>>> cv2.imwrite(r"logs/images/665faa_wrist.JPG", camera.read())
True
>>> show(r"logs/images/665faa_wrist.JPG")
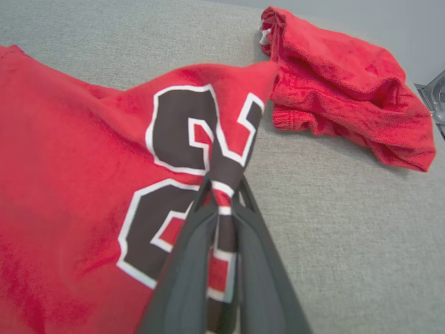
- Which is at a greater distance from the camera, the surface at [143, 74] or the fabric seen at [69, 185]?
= surface at [143, 74]
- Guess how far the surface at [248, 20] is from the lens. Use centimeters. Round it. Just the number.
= 27
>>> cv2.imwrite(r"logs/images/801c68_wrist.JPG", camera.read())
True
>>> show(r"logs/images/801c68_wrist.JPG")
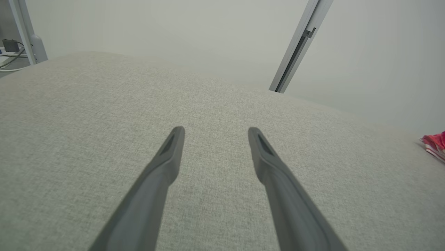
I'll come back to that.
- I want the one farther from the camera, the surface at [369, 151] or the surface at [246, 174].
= surface at [369, 151]
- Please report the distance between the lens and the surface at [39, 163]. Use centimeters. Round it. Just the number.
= 15
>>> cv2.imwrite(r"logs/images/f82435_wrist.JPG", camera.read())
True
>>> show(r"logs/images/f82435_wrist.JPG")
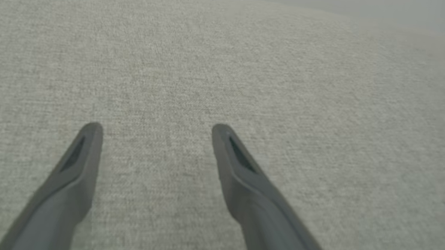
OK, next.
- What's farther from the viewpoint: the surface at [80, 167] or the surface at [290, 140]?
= surface at [290, 140]
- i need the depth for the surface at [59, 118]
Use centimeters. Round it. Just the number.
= 11
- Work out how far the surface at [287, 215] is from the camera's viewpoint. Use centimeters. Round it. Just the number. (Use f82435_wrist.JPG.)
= 7
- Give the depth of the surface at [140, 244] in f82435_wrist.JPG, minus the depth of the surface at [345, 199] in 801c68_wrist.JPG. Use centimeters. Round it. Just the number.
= -10
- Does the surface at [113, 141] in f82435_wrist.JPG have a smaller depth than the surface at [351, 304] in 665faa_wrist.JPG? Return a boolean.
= True
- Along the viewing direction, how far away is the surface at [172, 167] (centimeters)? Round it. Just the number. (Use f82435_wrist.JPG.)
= 12
